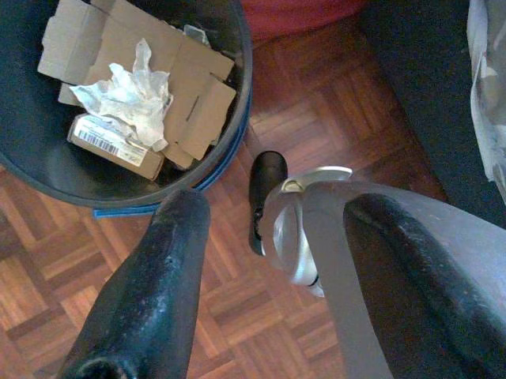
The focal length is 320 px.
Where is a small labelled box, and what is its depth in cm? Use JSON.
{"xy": [115, 145], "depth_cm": 44.2}
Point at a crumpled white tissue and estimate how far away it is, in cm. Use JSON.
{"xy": [119, 90], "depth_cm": 44.3}
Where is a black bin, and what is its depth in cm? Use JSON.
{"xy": [241, 88], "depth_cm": 35.0}
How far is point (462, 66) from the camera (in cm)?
40.5
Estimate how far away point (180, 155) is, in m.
0.444
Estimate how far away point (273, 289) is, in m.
0.643
